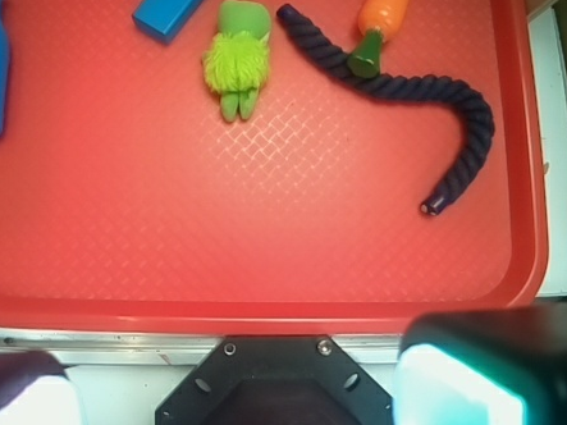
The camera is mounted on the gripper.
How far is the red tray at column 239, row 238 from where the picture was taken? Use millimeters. About 289 millimeters
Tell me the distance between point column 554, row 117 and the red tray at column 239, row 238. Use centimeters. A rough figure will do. About 26 centimeters
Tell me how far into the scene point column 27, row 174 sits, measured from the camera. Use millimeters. About 274 millimeters
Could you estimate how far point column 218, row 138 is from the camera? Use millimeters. About 292 millimeters
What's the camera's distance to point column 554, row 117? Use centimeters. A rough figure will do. About 33 centimeters
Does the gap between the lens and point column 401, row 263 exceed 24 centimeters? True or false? True
